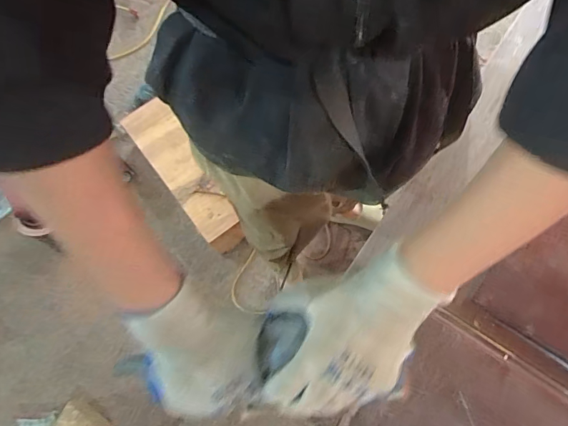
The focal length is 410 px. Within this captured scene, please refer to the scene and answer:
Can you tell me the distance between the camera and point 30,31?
0.221 m

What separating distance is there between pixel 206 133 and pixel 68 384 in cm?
111.8

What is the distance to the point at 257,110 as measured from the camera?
0.390 meters

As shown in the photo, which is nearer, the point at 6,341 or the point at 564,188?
the point at 564,188

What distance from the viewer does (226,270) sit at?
4.193 feet

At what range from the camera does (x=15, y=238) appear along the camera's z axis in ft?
4.559

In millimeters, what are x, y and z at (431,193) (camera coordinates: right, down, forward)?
(187, -25, 507)

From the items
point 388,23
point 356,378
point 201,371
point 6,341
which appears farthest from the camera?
point 6,341

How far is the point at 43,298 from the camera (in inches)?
52.90

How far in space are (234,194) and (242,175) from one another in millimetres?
59

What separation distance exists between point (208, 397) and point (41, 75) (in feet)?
0.814

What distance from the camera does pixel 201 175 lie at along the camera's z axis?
1271mm

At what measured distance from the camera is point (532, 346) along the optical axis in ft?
1.432

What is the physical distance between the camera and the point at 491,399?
16.46 inches

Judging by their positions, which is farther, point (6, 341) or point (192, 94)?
point (6, 341)

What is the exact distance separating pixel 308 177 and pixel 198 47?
170mm

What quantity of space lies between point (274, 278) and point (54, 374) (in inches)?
27.70

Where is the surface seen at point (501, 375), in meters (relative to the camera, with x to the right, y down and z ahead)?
(0.238, 0.178, 0.426)

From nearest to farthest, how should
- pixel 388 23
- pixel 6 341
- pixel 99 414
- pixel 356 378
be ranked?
1. pixel 388 23
2. pixel 356 378
3. pixel 99 414
4. pixel 6 341

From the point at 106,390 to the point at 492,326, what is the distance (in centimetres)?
111.8

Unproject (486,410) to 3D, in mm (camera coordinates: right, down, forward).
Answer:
(217, 211, 415)

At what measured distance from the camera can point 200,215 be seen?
1.211 m
